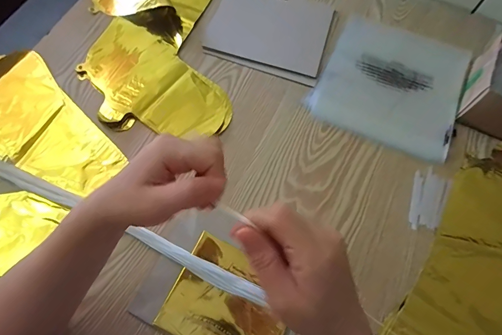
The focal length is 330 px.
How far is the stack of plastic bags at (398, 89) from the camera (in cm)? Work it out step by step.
Edges: (319, 76), (455, 121)
Real size ≈ 22.8 cm
Size in the image = √((455 − 319)² + (121 − 76)²) = 143 px
Depth = focal length × real size ÷ size in the image = 330 × 22.8 ÷ 143 = 52.6 cm
